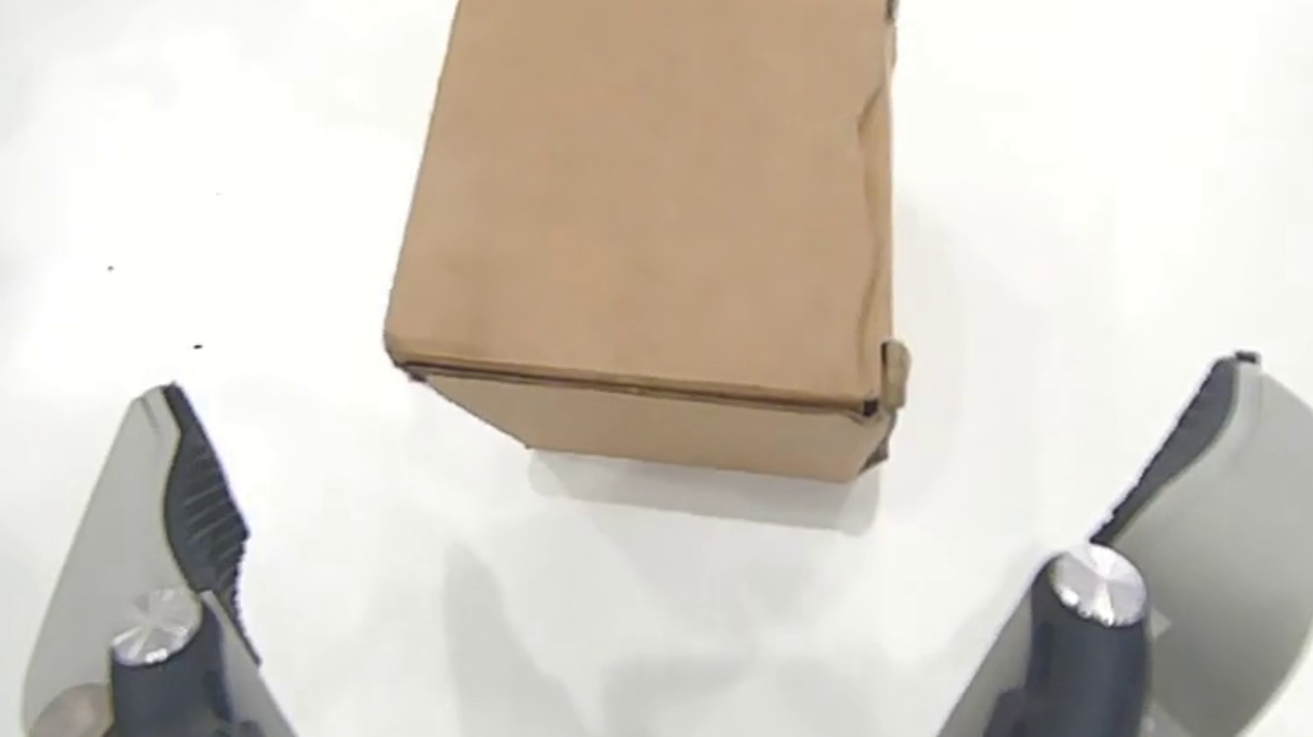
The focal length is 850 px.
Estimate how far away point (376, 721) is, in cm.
20.7
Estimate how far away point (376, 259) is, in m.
0.246
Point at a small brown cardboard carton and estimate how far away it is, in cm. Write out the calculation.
Position in the image: (660, 213)
Opposite edges: (407, 228), (892, 216)
Apparent size = sqrt((892 - 407)^2 + (228 - 216)^2) = 485 px
Real size: about 8.4 cm
Depth = focal length * real size / apparent size = 850 * 8.4 / 485 = 14.7 cm
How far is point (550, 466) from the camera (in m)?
0.218
